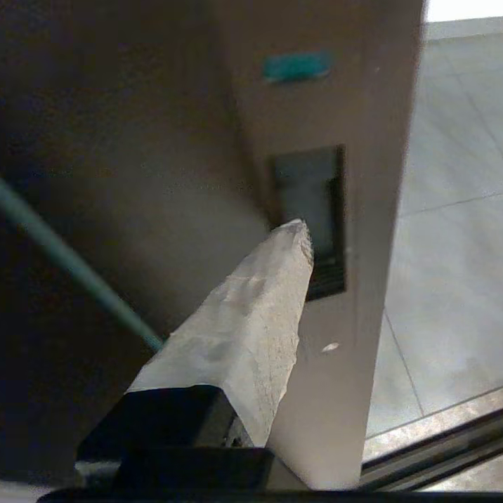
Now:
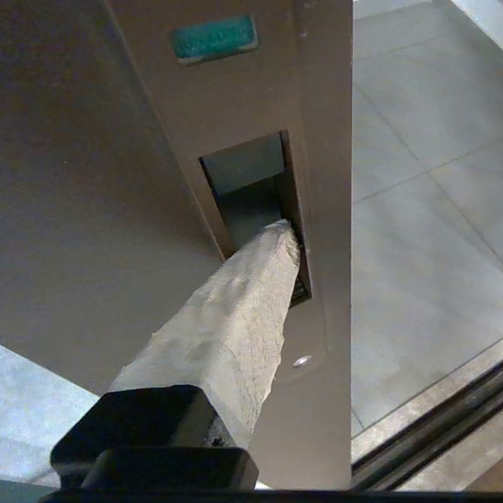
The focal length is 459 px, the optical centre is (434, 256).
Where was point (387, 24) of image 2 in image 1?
out of view
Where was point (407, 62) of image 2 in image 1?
out of view
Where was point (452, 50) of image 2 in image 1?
out of view
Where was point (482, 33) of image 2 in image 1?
out of view
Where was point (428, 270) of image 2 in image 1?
out of view
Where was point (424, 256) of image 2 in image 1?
out of view
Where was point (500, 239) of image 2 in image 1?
out of view
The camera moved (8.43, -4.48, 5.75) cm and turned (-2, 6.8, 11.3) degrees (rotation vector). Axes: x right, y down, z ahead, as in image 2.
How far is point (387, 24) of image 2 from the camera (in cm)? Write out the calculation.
In image 1: out of view, so can't triangulate
Depth by eye ≈ 193.2 cm
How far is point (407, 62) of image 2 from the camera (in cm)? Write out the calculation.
In image 1: out of view, so can't triangulate
Depth by eye ≈ 183.5 cm
